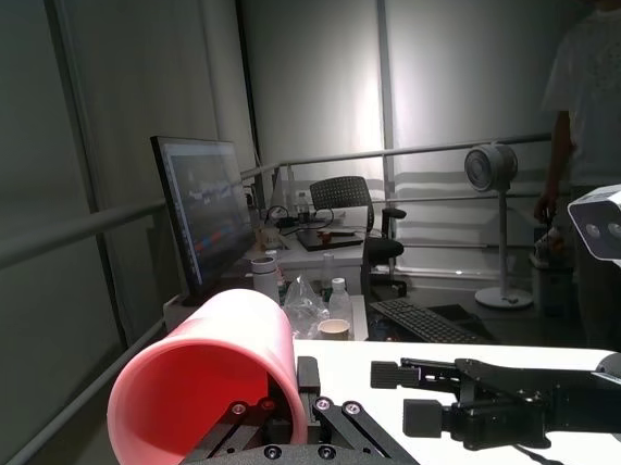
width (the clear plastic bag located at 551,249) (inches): 6.7
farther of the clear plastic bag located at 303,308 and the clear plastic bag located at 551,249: clear plastic bag located at 551,249
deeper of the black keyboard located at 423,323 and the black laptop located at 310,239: black laptop
